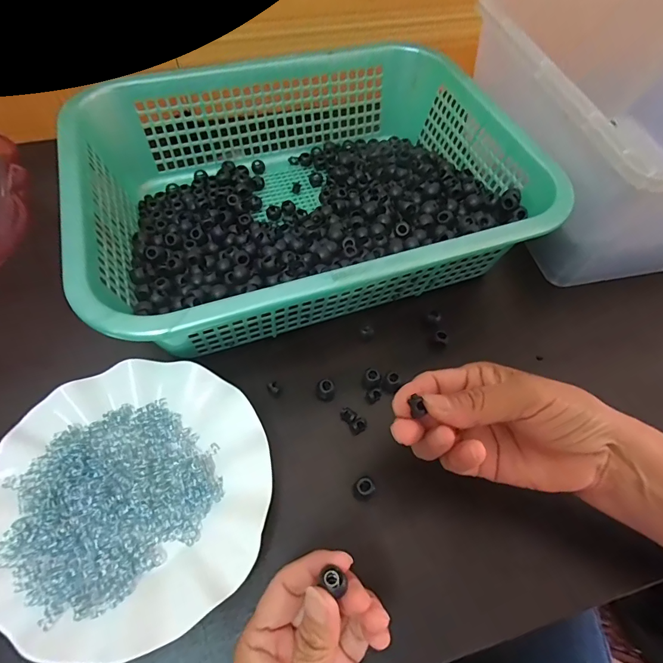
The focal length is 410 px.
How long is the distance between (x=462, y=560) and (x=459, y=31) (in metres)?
0.603

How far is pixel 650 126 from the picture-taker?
0.534 m

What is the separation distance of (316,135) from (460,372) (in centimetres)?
35.4

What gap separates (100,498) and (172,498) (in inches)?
1.84

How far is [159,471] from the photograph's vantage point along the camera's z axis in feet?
0.958

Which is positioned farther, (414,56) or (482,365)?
(414,56)

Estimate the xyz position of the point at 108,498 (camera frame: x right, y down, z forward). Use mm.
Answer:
(-152, 114, 278)

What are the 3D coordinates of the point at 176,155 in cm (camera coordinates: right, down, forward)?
(-16.8, -19.2, 44.5)

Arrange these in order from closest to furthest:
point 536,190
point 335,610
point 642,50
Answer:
point 335,610 → point 536,190 → point 642,50

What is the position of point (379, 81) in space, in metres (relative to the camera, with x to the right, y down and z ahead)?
(0.054, -0.283, 0.463)

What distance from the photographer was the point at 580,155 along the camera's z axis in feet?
1.067

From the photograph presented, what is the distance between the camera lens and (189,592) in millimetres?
252

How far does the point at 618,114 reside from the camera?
534mm

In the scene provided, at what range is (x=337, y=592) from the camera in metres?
0.211

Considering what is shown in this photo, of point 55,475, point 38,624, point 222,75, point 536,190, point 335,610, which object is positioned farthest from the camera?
point 222,75

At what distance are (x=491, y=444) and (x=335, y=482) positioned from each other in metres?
0.118

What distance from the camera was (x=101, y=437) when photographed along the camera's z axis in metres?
0.301

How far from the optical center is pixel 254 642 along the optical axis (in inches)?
8.71

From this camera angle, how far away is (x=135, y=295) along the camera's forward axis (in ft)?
1.090

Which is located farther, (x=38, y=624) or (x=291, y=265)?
(x=291, y=265)

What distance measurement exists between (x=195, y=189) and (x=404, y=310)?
0.257 metres

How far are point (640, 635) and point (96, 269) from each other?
2.656 feet

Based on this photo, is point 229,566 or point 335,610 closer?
point 335,610
